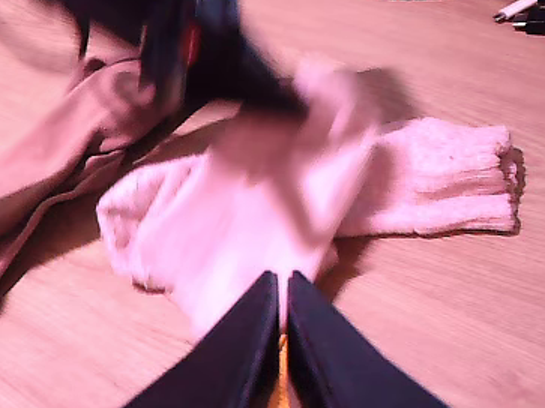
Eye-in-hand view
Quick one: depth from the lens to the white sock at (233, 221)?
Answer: 369 mm or so.
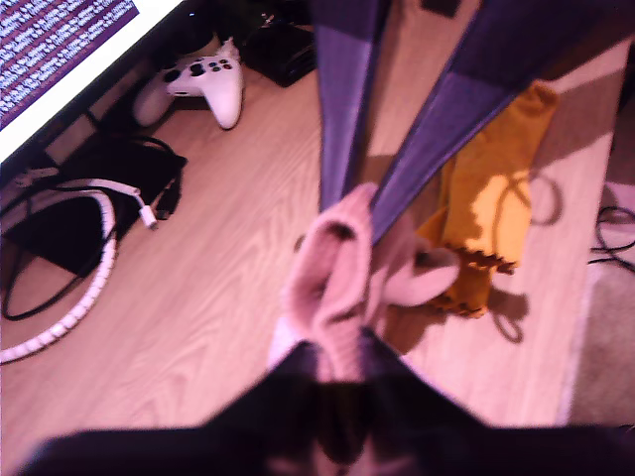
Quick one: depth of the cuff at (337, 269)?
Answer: 112 mm or so.
